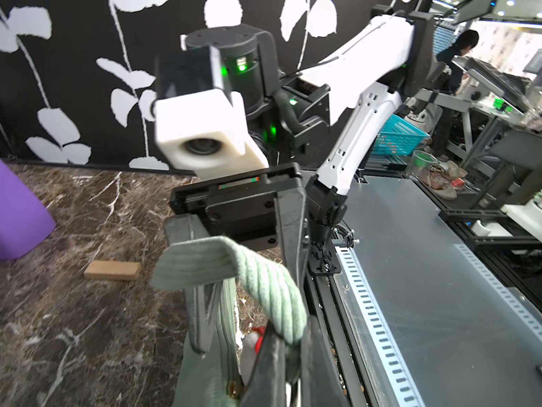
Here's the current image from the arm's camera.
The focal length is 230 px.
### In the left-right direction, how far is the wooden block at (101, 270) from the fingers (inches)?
Left: 12.6 in.

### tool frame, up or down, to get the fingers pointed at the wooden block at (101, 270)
Down.

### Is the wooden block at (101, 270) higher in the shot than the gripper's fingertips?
Yes.

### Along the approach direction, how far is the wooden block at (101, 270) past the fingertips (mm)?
225 mm.

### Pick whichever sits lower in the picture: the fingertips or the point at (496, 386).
The point at (496, 386).

